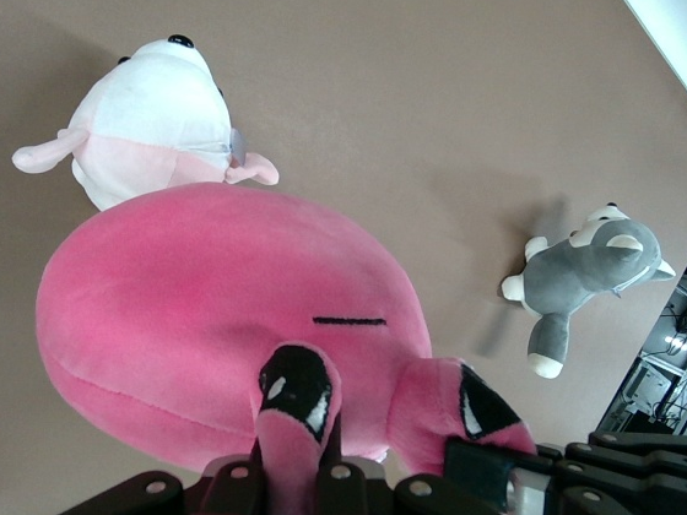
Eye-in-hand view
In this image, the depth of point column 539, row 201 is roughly 74 centimeters.
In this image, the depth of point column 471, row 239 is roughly 69 centimeters.
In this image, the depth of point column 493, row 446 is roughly 16 centimeters.
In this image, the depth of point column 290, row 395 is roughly 13 centimeters.
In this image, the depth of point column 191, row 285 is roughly 18 centimeters.
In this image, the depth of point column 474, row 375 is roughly 17 centimeters.
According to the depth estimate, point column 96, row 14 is 39 centimeters from the camera.
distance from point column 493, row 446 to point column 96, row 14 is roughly 43 centimeters
